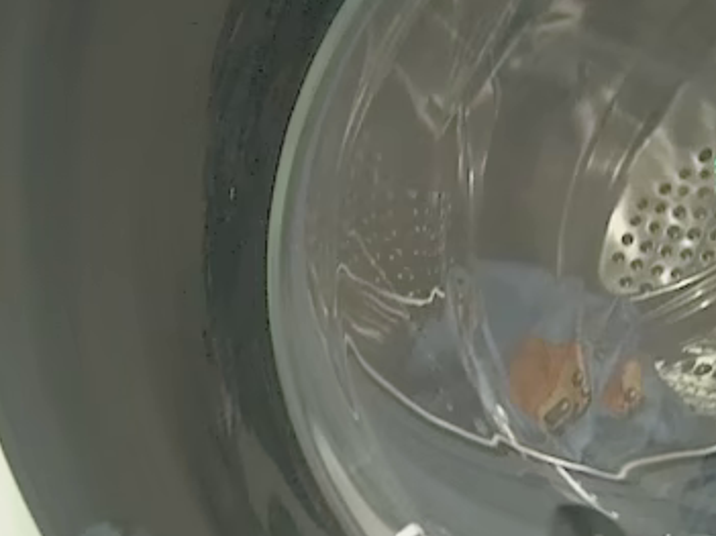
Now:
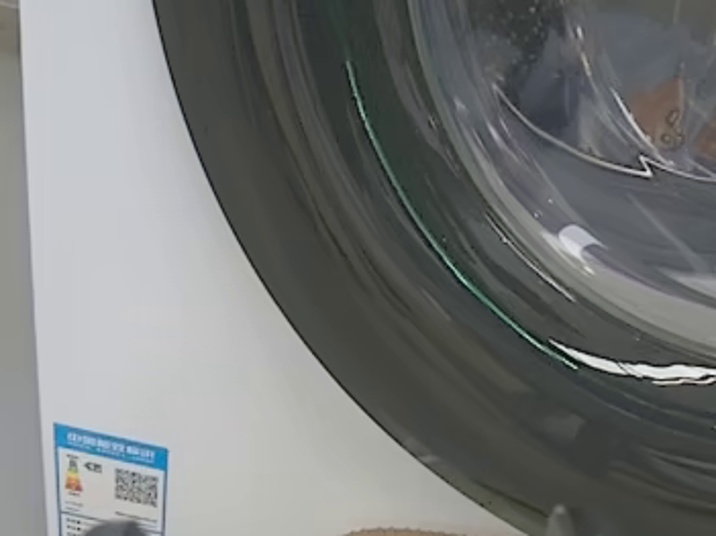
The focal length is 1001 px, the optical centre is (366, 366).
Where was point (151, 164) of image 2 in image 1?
out of view
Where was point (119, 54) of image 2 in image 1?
out of view
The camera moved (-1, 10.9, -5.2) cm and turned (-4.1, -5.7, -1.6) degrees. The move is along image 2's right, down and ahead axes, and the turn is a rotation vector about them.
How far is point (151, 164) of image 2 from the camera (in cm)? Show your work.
In image 1: out of view, so can't triangulate
Depth: about 44.3 cm
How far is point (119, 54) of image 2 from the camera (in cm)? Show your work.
In image 1: out of view, so can't triangulate
Depth: about 41.9 cm
